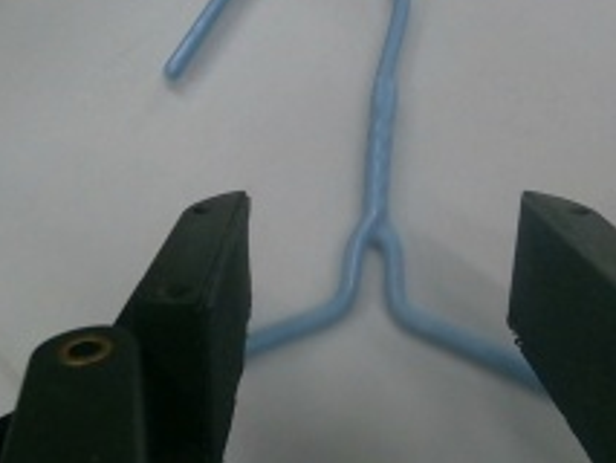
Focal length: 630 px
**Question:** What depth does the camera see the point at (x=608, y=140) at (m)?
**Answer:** 0.135 m.

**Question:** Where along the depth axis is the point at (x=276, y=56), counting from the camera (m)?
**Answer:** 0.159 m.

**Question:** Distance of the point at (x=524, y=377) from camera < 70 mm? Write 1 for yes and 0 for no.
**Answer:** 0

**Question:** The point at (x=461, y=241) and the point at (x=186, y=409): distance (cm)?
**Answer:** 8.0 cm.

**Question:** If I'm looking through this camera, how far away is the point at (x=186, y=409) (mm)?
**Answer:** 75 mm.

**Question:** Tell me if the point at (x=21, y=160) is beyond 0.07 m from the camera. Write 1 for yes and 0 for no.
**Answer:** 1

